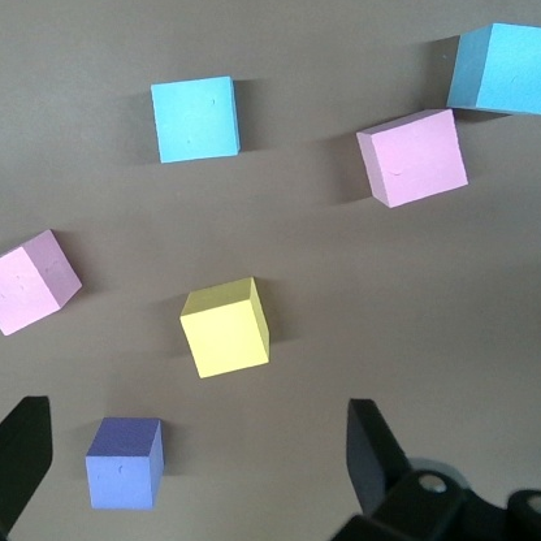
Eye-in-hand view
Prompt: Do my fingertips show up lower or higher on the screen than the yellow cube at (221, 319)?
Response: The fingertips are lower in the shot.

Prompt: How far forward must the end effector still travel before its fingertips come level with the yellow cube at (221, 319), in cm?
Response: 25.8 cm more.

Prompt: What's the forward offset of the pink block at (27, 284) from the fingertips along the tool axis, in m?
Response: I'd say 0.265 m.

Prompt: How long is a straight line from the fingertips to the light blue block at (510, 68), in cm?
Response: About 34.6 cm from the light blue block at (510, 68).

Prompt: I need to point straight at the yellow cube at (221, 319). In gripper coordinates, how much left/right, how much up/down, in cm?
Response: In the tool frame, pointing the fingers straight at the yellow cube at (221, 319) calls for a shift of 0.3 cm right and 2.9 cm down.

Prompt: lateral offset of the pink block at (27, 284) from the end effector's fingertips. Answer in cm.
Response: Maybe 16.3 cm left.

